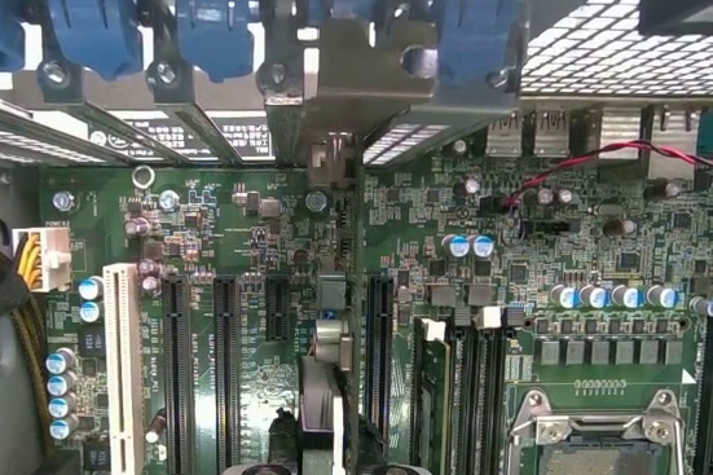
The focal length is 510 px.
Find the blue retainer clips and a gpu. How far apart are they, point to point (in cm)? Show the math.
Blue retainer clips: pixel (98, 23), depth ~ 7.8 cm
Gpu: pixel (324, 412), depth ~ 13.1 cm
Offset across the image ~ 8.3 cm
Depth offset = 13.1 - 7.8 = 5.3 cm
Total distance = sqrt(offset across the image**2 + depth offset**2) = sqrt(8.3**2 + 5.3**2) = 9.8 cm
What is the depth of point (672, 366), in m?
0.213
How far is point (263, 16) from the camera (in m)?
0.089
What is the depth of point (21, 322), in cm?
19.6
